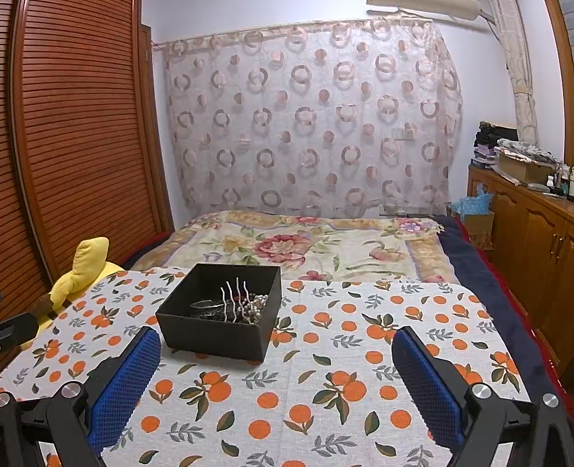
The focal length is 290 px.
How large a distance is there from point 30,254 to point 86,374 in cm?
71.3

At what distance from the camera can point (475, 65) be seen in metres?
1.576

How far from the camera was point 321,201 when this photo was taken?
222.0 centimetres

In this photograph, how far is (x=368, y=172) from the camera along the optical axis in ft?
6.804

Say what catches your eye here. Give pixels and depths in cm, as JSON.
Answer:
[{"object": "hair fork", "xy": [234, 302], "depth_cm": 37.5}]

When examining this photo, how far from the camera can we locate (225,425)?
22.1 cm

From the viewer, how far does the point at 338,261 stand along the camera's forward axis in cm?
111.5

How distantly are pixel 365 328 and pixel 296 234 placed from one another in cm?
104.2

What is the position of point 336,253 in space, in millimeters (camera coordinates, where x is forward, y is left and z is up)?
(1174, -205, -81)

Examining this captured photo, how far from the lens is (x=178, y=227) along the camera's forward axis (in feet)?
7.995

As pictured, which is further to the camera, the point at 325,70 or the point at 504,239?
the point at 325,70

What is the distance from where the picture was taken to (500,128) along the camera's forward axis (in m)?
1.528

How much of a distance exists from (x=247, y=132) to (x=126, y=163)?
1.153 metres

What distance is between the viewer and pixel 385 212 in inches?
85.07

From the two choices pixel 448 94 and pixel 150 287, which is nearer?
pixel 150 287

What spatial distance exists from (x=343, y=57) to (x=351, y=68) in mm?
101

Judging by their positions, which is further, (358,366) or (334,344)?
(334,344)

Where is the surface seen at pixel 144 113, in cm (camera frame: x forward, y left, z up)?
(121.0, 69.8, 60.9)
